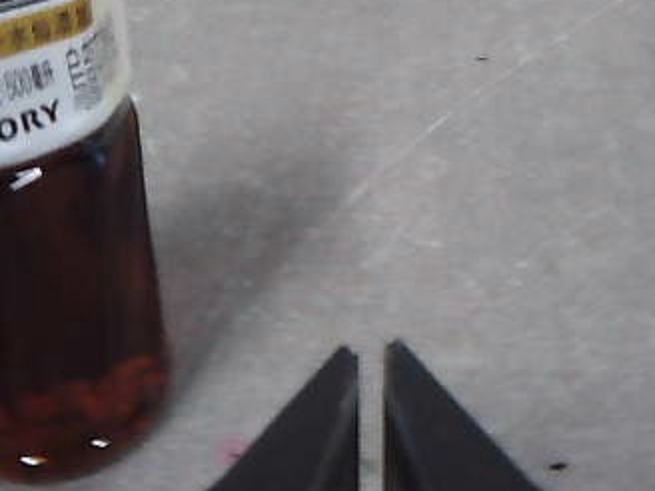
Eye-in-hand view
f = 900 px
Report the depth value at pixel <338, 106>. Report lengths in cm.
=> 40.0 cm
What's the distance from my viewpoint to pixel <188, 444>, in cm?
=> 25.7 cm
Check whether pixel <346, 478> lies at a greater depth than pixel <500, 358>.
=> No
